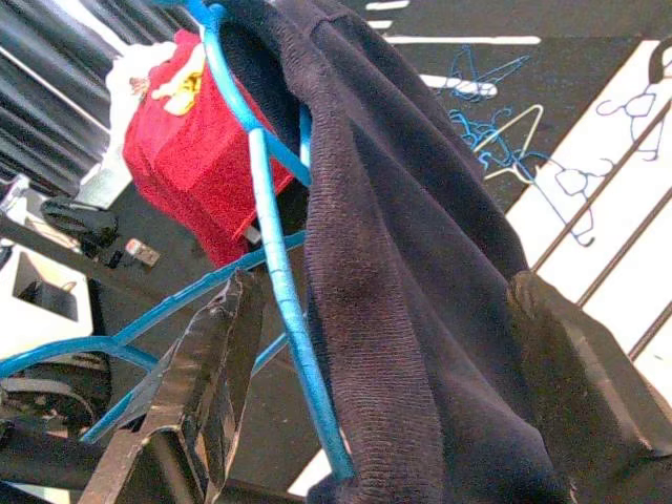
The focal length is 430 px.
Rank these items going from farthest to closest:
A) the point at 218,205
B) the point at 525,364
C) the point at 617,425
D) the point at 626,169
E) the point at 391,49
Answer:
the point at 218,205 → the point at 626,169 → the point at 391,49 → the point at 525,364 → the point at 617,425

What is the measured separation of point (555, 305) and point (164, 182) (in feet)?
4.155

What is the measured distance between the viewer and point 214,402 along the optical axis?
0.073 meters

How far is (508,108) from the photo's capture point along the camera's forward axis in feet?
3.666

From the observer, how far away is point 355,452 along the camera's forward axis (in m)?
0.078

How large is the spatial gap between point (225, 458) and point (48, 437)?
15.4cm

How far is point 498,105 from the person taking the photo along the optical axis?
1.144 meters

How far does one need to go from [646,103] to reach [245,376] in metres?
1.143

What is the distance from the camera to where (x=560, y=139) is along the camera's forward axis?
3.258 ft

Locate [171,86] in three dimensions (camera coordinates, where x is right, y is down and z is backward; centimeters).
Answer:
(-51.0, -50.3, -128.7)

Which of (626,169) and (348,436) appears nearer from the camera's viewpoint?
(348,436)

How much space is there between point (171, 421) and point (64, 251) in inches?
14.98

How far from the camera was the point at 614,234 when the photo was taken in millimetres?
838

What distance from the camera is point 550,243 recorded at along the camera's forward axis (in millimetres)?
895

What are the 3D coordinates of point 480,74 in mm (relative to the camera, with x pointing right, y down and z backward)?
(410, -521, -1240)

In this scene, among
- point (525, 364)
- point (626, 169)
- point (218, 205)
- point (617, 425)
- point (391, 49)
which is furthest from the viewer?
point (218, 205)

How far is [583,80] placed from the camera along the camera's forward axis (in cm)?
103.3

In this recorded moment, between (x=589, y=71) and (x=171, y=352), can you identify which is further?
(x=589, y=71)

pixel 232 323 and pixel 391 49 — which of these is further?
pixel 391 49

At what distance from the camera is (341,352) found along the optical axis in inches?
3.44

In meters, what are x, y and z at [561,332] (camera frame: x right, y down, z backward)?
(0.042, 0.015, -0.080)

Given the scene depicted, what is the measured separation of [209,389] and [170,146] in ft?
4.128
